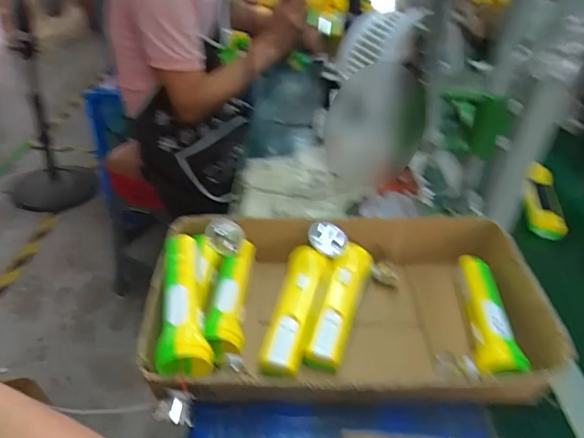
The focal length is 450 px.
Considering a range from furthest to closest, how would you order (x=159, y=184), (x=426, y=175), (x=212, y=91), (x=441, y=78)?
(x=159, y=184) → (x=212, y=91) → (x=426, y=175) → (x=441, y=78)

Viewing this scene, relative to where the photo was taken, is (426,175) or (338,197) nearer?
(338,197)

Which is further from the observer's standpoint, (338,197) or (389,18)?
(338,197)

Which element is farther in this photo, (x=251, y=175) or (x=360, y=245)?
(x=251, y=175)

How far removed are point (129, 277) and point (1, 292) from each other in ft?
1.532

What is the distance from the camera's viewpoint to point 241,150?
1145 mm

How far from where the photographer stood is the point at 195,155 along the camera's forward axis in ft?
3.690

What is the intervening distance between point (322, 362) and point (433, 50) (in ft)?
1.411

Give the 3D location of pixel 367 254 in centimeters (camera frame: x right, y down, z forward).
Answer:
(10.2, 4.8, 60.6)

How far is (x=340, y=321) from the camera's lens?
52.6cm

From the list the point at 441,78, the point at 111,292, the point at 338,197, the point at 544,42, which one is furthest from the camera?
the point at 111,292

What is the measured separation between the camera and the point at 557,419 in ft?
1.635

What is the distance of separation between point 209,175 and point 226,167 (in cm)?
5.0

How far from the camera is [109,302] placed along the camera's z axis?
1543 millimetres

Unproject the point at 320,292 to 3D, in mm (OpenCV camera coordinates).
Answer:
(35, 92, 560)

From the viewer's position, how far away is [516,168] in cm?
68.5

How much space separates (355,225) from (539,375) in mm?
269

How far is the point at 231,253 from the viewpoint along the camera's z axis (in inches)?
22.96

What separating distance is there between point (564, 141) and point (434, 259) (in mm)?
846

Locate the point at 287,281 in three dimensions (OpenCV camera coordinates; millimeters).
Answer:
(-6, 77, 554)

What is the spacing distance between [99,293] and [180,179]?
67.2 centimetres

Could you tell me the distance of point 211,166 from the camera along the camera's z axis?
3.792 feet

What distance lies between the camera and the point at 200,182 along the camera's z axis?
3.851ft
